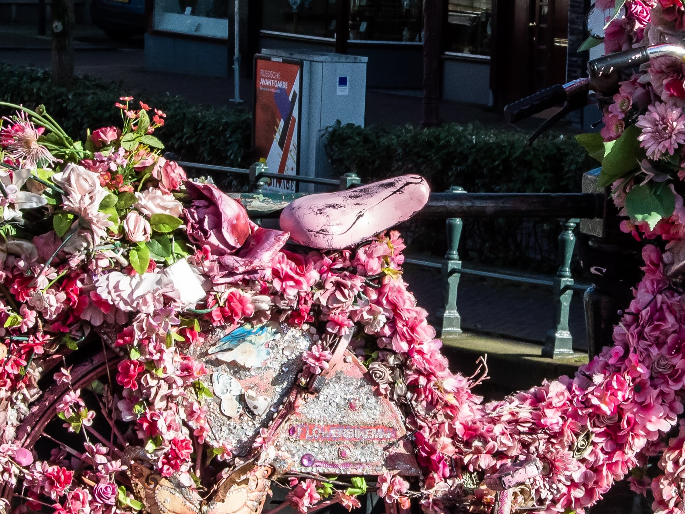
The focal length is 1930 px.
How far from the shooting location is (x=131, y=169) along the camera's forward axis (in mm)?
3893

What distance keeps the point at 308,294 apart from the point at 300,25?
2271 centimetres

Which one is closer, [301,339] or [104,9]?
[301,339]

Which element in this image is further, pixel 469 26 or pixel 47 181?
pixel 469 26

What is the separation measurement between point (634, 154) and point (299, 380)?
0.88 m

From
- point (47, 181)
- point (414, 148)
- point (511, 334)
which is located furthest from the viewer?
point (414, 148)

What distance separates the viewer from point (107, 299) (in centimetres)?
383

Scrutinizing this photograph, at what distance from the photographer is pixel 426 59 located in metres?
18.0

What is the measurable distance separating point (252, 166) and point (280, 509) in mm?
9966

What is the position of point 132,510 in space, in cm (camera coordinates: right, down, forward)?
(-44, 53, 405)

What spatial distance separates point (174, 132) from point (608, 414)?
1204 centimetres

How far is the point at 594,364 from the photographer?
4.32 metres

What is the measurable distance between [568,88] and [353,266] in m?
0.76

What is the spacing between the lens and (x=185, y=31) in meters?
28.6

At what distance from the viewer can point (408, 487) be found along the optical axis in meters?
4.20

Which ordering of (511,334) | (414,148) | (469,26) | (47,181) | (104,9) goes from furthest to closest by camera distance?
(104,9), (469,26), (414,148), (511,334), (47,181)

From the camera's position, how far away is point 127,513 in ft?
13.3

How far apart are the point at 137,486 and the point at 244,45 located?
22963 millimetres

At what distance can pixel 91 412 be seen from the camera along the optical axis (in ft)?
13.3

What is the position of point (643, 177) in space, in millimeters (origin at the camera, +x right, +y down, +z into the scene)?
(662, -176, 4214)

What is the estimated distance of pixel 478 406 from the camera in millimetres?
4260

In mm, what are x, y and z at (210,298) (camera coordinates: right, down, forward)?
(-270, 84, 3970)

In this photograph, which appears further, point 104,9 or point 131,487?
point 104,9
